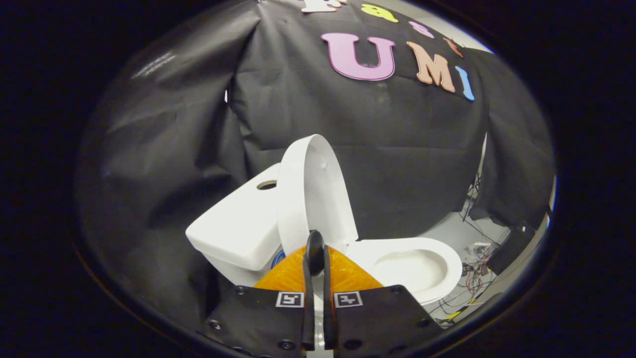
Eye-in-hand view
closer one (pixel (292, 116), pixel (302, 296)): Pixel (302, 296).
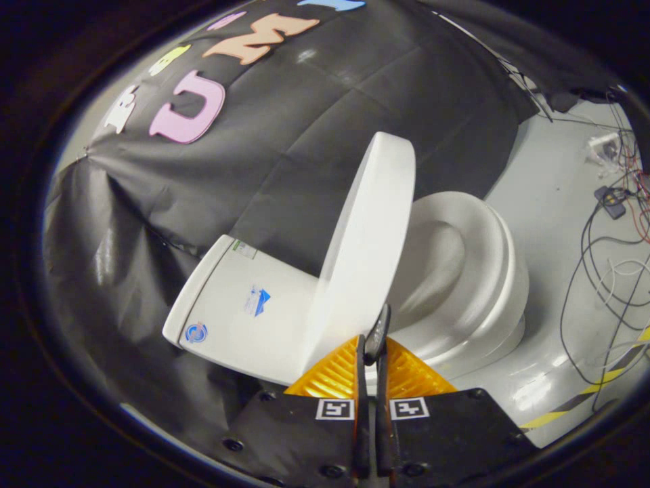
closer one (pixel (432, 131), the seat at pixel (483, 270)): The seat at pixel (483, 270).
